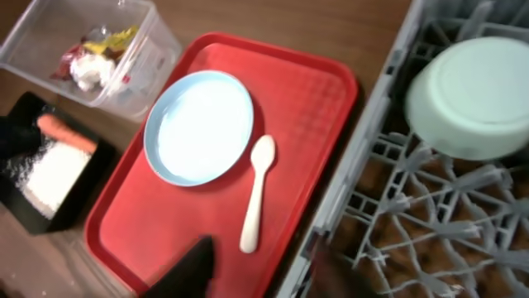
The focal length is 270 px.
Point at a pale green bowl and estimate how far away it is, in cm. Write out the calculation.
Location: (475, 94)
Opposite edges: (467, 40), (467, 159)
Size in pixels = 159 - 40 = 119 px
Real size ≈ 11.3 cm
Depth = focal length × real size / size in pixels = 270 × 11.3 / 119 = 25.6 cm
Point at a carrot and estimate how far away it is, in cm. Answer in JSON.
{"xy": [67, 132], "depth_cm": 48.1}
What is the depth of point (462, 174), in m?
0.293
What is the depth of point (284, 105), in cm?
39.1
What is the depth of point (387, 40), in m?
0.376
